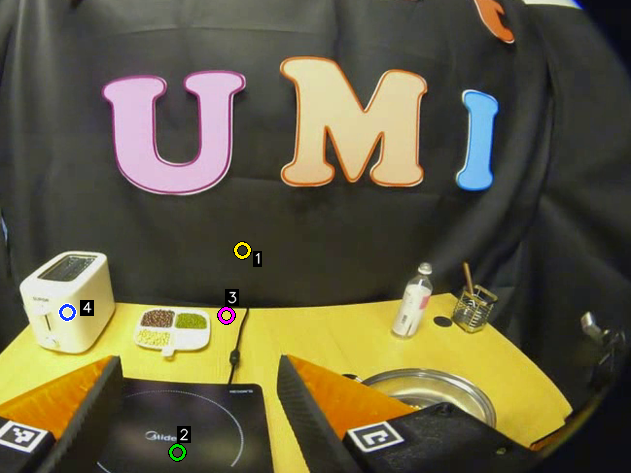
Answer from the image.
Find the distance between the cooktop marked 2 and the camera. 254 mm
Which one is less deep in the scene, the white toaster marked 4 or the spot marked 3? The white toaster marked 4
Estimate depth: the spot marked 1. 659 mm
